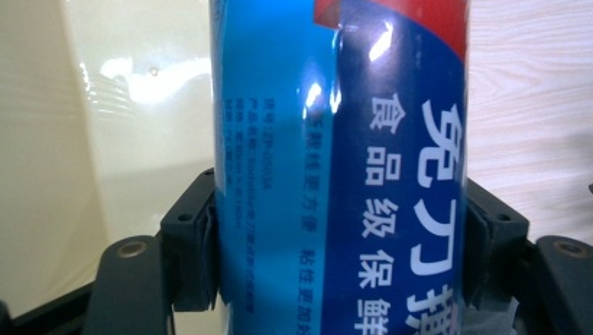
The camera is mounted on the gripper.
- the blue roll at (x=337, y=166) depth from viewpoint: 56 mm
- pixel (x=48, y=173) depth value: 250 mm
- pixel (x=112, y=256) camera distance: 64 mm
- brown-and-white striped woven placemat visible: no
